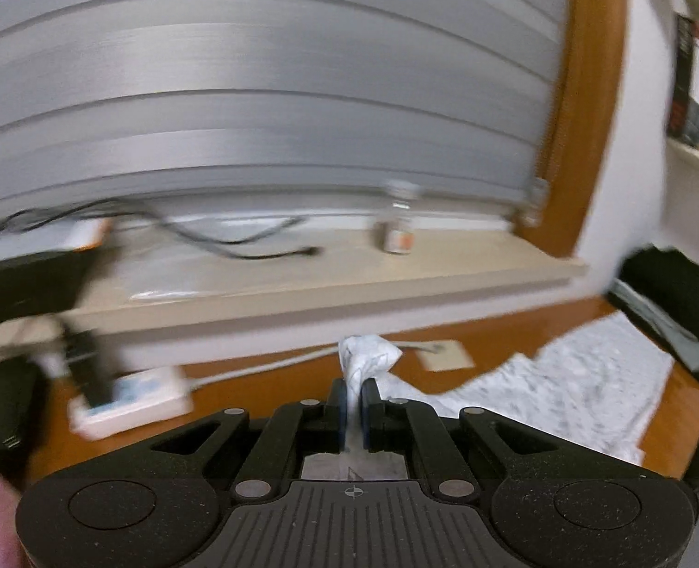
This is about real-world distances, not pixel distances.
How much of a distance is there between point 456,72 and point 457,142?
0.101 m

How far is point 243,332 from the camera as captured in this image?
1.219ft

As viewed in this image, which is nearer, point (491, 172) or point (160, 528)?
point (160, 528)

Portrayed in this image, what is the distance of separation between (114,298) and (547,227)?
623mm

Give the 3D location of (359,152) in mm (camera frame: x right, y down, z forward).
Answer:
(11, -157, 395)

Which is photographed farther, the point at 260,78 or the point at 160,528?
the point at 260,78

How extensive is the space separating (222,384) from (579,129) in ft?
2.072

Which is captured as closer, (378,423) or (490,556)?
(490,556)

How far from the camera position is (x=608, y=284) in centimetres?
70.7

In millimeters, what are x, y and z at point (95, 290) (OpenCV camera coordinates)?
(-246, 4, 272)

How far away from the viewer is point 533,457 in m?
0.065

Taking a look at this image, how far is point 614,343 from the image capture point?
1.718 ft

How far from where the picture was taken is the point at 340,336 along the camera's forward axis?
1.410ft

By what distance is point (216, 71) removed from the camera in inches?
11.46

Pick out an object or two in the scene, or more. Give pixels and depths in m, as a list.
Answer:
- pale ledge (327,282): 0.347 m
- orange label (405,240): 0.414 m

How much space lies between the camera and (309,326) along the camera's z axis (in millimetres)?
403

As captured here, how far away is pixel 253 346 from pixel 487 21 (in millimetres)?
523

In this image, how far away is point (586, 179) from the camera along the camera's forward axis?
0.456 m
